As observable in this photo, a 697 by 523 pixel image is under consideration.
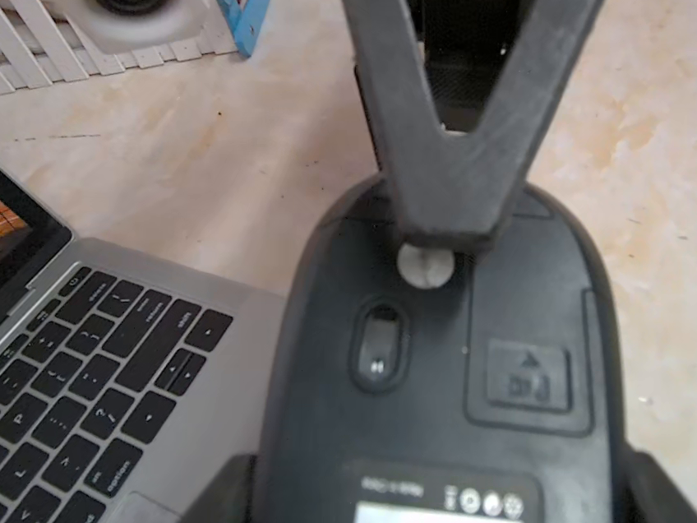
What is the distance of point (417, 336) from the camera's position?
0.089 m

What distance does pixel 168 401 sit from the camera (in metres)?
0.242

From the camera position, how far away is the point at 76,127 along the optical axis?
0.412 meters

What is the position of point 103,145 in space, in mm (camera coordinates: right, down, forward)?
(-159, -75, 389)

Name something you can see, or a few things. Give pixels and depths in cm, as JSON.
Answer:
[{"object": "black mouse", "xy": [437, 413], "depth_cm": 8.4}]

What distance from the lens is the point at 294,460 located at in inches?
3.30

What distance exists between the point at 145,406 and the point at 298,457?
0.177 meters

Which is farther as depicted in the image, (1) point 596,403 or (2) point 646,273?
(2) point 646,273

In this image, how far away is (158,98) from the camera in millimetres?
411

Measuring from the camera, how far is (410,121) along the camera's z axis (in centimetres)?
7.8

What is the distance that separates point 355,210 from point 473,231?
3.1 cm

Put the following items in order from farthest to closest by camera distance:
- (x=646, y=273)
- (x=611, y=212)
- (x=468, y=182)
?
(x=611, y=212)
(x=646, y=273)
(x=468, y=182)

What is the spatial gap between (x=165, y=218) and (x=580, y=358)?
279 millimetres

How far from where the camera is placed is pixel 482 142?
77 millimetres

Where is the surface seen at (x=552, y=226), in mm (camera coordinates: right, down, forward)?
(37, -6, 96)

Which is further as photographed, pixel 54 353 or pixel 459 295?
pixel 54 353

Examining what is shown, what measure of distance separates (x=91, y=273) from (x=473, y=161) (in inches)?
10.44

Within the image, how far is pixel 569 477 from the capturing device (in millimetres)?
77
